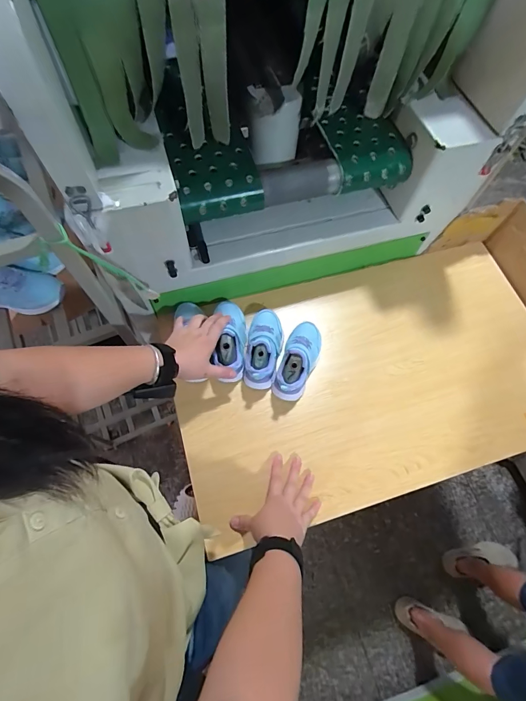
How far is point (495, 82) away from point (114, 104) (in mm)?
594

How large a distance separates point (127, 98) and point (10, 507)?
0.52 metres

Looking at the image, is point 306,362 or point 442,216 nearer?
point 306,362

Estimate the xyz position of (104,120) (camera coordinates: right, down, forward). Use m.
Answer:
(-0.224, -0.325, 0.491)

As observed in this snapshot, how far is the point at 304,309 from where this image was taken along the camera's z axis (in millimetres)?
756

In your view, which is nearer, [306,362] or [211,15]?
[211,15]

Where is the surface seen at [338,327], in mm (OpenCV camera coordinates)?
(163, -49, 754)

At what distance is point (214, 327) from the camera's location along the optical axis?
2.068 feet

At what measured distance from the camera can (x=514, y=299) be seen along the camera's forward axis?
2.629 ft

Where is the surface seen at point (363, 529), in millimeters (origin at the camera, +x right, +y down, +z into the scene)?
(362, 641, 1244)

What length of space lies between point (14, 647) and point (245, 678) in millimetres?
221

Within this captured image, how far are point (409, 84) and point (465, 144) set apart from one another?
0.464ft

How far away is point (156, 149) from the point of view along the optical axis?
1.692ft

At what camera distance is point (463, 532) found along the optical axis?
130.8 cm

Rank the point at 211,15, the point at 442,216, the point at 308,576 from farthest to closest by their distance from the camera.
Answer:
1. the point at 308,576
2. the point at 442,216
3. the point at 211,15

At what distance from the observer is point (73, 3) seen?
0.39 meters

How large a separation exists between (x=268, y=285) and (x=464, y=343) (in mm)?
446

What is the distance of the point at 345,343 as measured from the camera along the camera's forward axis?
2.446ft

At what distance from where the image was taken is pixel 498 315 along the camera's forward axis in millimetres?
782

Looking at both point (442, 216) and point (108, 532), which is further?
point (442, 216)

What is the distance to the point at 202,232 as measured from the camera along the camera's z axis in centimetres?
64.3

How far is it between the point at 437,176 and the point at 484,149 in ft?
0.25

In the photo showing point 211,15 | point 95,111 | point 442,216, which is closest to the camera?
point 211,15
